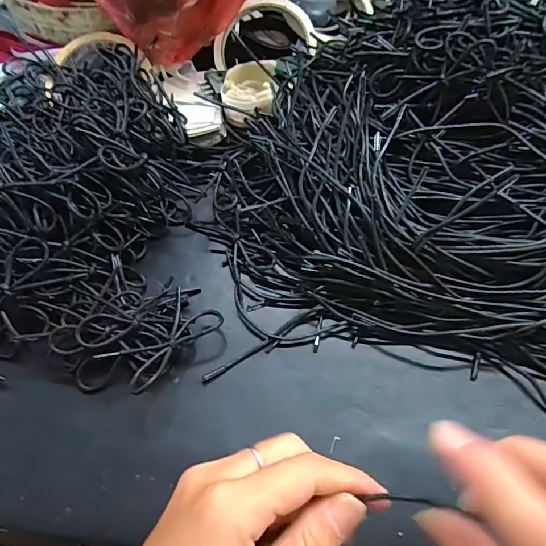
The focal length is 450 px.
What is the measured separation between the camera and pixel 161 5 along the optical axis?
0.355 meters

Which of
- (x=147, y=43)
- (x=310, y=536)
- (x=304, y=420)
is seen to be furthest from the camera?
(x=147, y=43)

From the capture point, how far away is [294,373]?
0.301m

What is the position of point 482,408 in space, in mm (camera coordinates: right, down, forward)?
(131, 85, 284)

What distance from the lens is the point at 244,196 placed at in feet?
1.106

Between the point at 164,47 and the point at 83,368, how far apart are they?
27.5cm

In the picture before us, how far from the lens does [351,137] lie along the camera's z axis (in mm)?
328

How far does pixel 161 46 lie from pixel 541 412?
0.398m

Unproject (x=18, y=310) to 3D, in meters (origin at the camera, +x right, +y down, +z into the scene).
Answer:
(-0.166, 0.025, 0.297)

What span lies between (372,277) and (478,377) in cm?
9.6

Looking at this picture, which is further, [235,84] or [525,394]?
[235,84]

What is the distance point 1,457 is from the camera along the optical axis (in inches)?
11.27

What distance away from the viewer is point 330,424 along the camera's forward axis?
28.3cm

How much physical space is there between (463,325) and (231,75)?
27.1 cm

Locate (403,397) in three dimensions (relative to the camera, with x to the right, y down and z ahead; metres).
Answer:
(0.084, 0.080, 0.291)

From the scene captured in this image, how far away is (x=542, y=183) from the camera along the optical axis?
32.6 cm

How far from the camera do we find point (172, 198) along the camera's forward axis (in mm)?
360

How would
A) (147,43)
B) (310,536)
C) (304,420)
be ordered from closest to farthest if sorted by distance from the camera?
(310,536)
(304,420)
(147,43)

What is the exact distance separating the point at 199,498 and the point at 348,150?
0.812 feet

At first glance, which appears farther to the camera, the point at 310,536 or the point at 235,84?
the point at 235,84

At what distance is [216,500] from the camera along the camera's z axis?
6.53 inches

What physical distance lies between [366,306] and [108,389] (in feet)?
0.581

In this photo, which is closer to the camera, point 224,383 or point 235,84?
point 224,383
